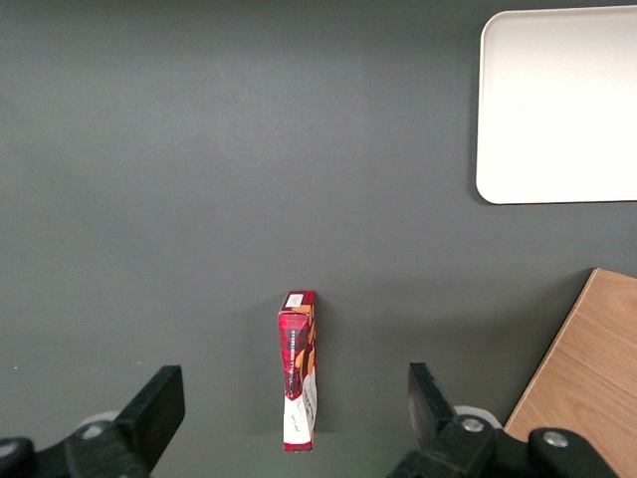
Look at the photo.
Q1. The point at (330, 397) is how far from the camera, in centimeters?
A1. 64.3

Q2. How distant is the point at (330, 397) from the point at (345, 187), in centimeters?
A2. 34.7

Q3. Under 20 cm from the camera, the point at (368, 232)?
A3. No

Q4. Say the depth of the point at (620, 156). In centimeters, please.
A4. 56.6

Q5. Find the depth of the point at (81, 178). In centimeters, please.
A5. 59.4

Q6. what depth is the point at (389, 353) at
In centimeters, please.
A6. 62.8

